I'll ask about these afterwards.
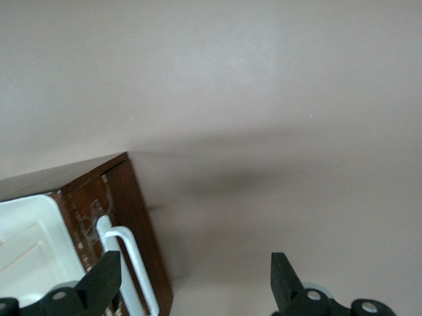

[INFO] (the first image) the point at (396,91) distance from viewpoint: 0.44 meters
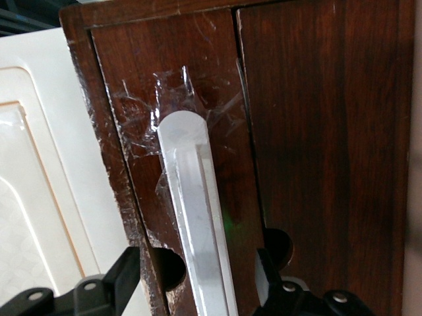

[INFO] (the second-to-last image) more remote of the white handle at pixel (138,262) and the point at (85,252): The white handle at pixel (138,262)
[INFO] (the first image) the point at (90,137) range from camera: 0.49 meters
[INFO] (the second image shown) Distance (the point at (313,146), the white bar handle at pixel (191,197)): 0.09 meters
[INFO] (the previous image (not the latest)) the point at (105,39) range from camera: 0.44 meters
